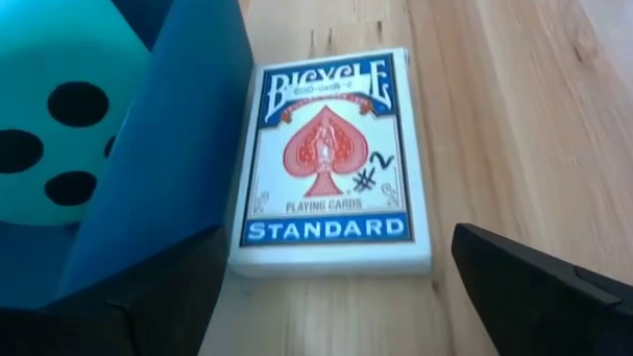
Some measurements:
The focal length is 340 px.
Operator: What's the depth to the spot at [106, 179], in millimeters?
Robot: 72 millimeters
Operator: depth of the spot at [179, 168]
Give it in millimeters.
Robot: 102 millimeters
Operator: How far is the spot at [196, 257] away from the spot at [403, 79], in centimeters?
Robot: 9.8 centimeters
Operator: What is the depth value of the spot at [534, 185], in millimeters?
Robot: 120 millimeters
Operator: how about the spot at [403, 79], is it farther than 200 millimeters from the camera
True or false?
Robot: false
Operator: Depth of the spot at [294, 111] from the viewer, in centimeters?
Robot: 13.3 centimeters
